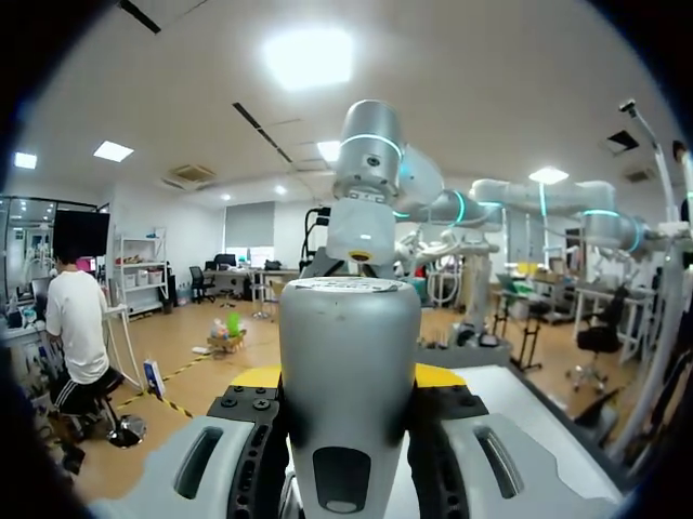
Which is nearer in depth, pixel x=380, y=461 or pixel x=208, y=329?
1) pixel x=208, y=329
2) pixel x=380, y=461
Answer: 2)
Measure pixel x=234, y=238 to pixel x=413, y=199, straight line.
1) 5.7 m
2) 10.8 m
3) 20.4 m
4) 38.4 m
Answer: 1)
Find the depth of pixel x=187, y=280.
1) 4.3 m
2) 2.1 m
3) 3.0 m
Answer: 1)
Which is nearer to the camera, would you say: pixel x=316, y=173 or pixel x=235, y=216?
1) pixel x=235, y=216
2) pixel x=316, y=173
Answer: 2)
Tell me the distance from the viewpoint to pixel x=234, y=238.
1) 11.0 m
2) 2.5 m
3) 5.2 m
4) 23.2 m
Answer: 3)
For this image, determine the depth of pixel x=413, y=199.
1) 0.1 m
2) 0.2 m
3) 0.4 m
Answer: 3)
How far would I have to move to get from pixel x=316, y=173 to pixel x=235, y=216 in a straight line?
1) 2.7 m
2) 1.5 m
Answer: 1)
